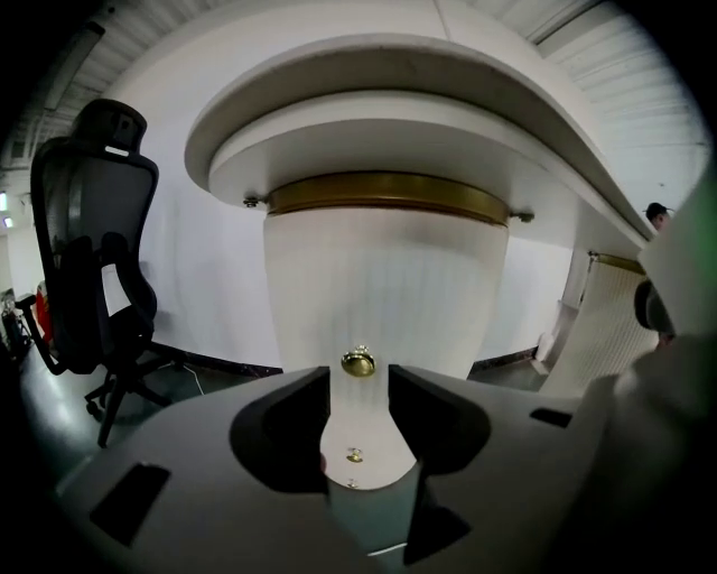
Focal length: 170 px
### How far from the camera would you say the point at (415,197) is?
1. 16.8 cm
2. 9.7 cm
2

### Check whether the point at (227,231) lies at a greater depth than the point at (219,333).
1. No
2. Yes
1

### Depth check: which is nearer the camera, the point at (268,333) or the point at (259,242)?
1. the point at (259,242)
2. the point at (268,333)
1

### Estimate the camera's range to the point at (248,321).
1. 120.8 cm
2. 58.7 cm
2

### Compute the depth of the point at (233,334) in camera coordinates.
1. 60.4 cm
2. 253.4 cm
3. 123.7 cm
1

